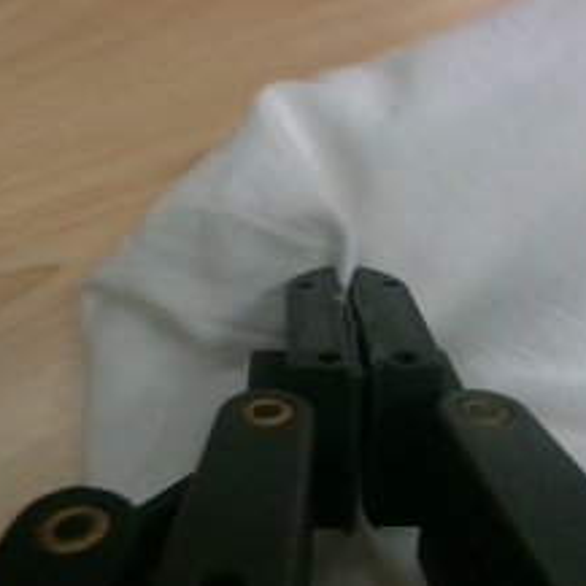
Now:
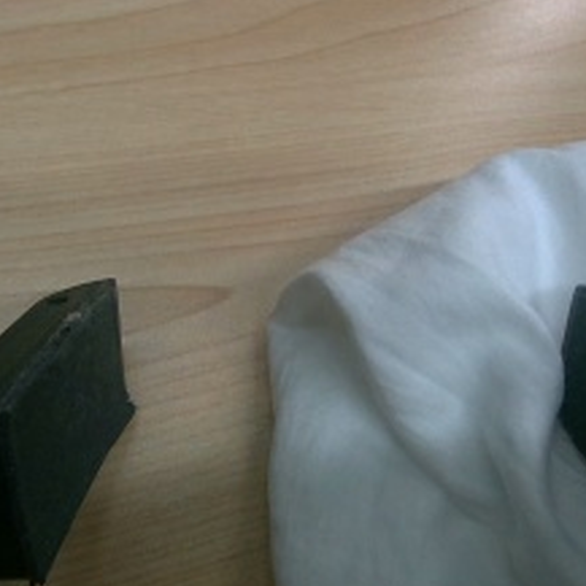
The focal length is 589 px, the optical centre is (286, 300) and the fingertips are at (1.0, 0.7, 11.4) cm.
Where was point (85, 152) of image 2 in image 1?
out of view
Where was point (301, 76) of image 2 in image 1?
[112, 62]
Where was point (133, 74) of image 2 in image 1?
out of view
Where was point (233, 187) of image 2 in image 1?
[56, 176]
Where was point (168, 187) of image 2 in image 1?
out of view
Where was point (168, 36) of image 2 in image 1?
out of view
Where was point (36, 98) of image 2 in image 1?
out of view
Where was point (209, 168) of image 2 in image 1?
[34, 164]
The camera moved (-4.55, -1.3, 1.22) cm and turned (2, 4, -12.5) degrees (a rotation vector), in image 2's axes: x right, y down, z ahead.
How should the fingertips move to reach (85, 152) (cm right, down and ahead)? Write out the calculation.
In image 1: out of view, so can't triangulate
Depth ≈ 12.1 cm
Right of the camera = (x - centre x) * depth / focal length = (85 - 286) * 12.1 / 589 = -4.1 cm
Down from the camera = (y - centre y) * depth / focal length = (152 - 300) * 12.1 / 589 = -3.0 cm
From the fingertips = (right, down, depth) - fingertips = (-4.1, -3.0, 12.1) - (1.0, 0.7, 11.4) = (-5.1, -3.7, 0.7) cm
Between the fingers? no
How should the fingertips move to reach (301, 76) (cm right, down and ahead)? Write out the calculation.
In image 1: (112, 62)
Lens distortion: small
Corrected for the turn = (112, 62) rotated by (-2, -4, 12.5) degrees = (124, 45)
Shift in x = 124 - 301 = -177 px
Pixels from centre = 124 - 286 = -162 px
Depth = (focal length * move right - pixels from centre * move ahead) / shift = (589 * (-4.55) - (-162) * 1.22) / (-177) = (-2679.95 - (-197.64)) / (-177) = -2482.31 / (-177) = 14.0 cm
Right of the camera = (x - centre x) * depth / focal length = (301 - 286) * 14.0 / 589 = 0.4 cm
Down from the camera = (y - centre y) * depth / focal length = (76 - 300) * 14.0 / 589 = -5.3 cm
From the fingertips = (right, down, depth) - fingertips = (0.4, -5.3, 14.0) - (1.0, 0.7, 11.4) = (-0.6, -6.0, 2.6) cm
Between the fingers? no
